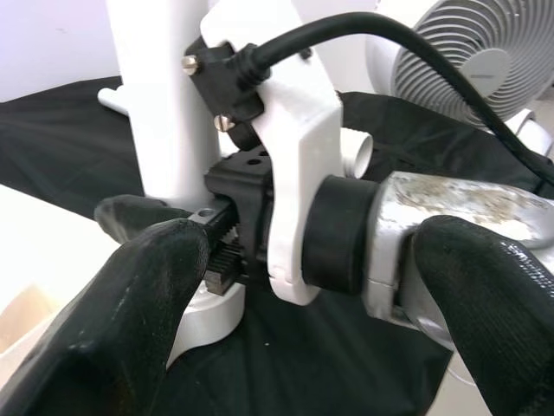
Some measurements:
Input: How far does point [400, 82] lie from the point of view of this shot?
Output: ~0.455 metres.
Input: How much greater is the camera distance to point [532, 74] than to point [310, 224]?
Output: ~0.345 metres.
Input: Does point [308, 277] appear deeper in the image than point [509, 284]?
Output: Yes.
Input: the depth at point [273, 286]?
Output: ~0.122 metres.
Input: Could you estimate how far point [238, 117] is from the camera?
Output: ~0.105 metres.
Input: Find the real distance, not the image one, between point [308, 277] and point [532, 74].
Output: ~0.515 metres.
Input: In three-dimensional space, how far apart are point [400, 82] and point [509, 284]?
Output: ~0.444 metres.
Input: what's the real distance point [273, 286] to point [238, 117]
Output: ~0.058 metres.
